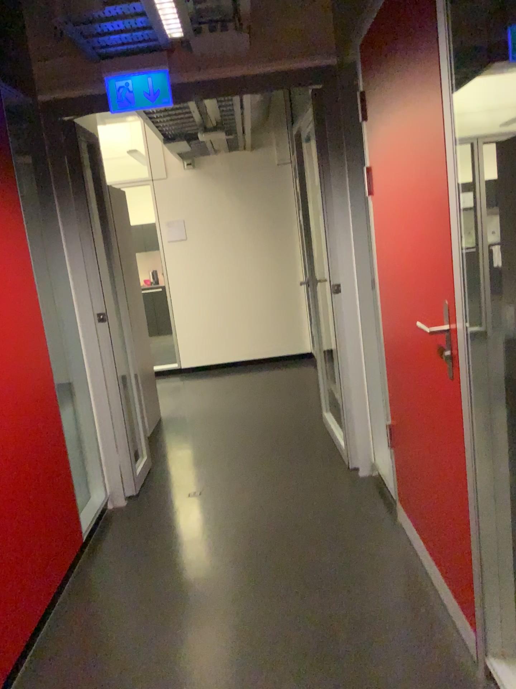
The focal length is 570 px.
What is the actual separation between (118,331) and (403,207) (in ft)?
7.03

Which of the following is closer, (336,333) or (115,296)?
(336,333)

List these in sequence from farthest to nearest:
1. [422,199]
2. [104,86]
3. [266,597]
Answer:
1. [104,86]
2. [266,597]
3. [422,199]

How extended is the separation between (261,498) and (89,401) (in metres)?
1.07

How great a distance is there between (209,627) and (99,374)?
5.03ft

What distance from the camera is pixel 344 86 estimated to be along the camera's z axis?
8.66ft

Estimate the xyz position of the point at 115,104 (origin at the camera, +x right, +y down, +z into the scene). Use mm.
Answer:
(-716, -1174, 2902)

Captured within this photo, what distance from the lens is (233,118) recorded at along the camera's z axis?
4.16m

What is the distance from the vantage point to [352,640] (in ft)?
6.32

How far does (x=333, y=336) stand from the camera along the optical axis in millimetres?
3303

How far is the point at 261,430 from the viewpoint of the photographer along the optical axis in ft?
13.8

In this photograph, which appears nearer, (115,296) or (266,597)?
(266,597)

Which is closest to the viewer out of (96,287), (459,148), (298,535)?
(459,148)

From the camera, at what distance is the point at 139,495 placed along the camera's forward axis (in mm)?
3316

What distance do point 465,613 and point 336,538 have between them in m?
0.88

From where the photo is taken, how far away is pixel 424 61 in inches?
60.6

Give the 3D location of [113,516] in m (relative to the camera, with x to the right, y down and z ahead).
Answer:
(-0.77, 0.97, 3.08)

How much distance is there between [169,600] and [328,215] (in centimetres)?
204

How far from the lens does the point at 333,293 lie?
126 inches

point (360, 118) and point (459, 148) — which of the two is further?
point (360, 118)

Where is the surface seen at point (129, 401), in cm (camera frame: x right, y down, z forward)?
(-81, 40, 361)

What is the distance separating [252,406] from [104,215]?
2.11 meters

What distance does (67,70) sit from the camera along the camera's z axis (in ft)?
9.35
